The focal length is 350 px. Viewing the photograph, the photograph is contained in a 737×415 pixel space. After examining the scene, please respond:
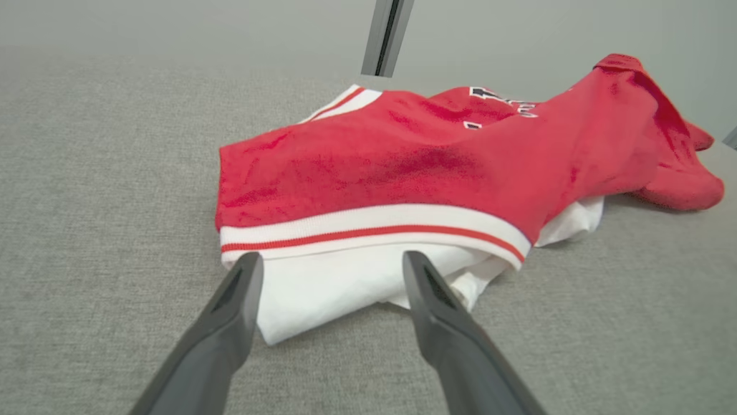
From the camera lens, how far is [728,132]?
99.7 cm

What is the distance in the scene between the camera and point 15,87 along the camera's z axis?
0.778 feet

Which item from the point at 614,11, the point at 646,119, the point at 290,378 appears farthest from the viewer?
the point at 614,11

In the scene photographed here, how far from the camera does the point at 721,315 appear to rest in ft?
0.684

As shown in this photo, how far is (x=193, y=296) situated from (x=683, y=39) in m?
1.068

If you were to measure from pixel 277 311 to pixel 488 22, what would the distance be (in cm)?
74.7

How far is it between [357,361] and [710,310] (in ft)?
0.718

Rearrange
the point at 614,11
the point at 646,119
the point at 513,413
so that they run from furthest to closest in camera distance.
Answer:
the point at 614,11
the point at 646,119
the point at 513,413

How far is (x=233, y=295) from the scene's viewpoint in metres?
0.083

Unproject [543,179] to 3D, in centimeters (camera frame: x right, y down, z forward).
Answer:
(8.7, -1.3, 18.2)

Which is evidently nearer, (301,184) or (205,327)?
(205,327)

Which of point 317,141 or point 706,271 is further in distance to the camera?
point 706,271

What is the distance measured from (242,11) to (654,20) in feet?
2.657

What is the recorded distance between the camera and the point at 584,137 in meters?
0.221

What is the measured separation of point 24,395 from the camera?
101mm

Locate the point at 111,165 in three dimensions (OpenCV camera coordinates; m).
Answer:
(-0.144, -0.024, 0.189)

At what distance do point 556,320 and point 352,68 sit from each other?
0.642m

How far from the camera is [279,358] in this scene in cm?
13.1

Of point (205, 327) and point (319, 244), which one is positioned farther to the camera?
point (319, 244)

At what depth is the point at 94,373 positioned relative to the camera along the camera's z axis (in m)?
0.111

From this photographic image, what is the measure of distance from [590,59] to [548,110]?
0.702 m

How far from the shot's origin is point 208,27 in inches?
24.41

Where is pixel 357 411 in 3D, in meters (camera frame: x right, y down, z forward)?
(-0.004, 0.076, 0.124)
